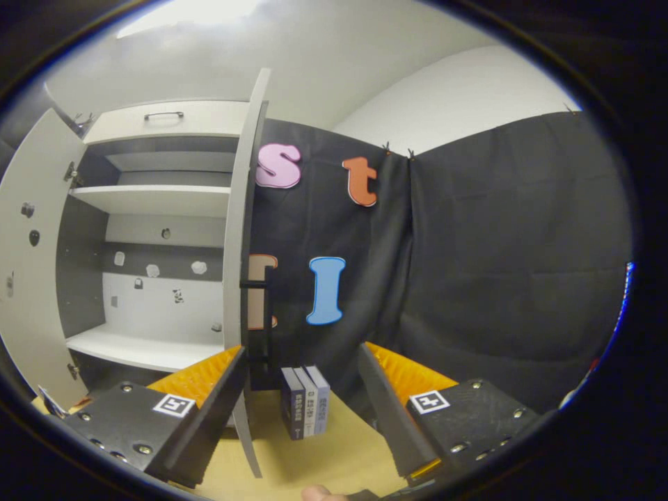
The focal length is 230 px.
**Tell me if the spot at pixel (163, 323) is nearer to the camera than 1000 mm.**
Yes

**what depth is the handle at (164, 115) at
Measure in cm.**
33.0 cm

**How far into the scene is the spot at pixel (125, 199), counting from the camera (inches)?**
13.9 in

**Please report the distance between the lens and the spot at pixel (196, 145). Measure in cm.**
42.7 cm

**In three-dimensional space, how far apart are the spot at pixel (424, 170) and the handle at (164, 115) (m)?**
1.075 m

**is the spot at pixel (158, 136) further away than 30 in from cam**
No

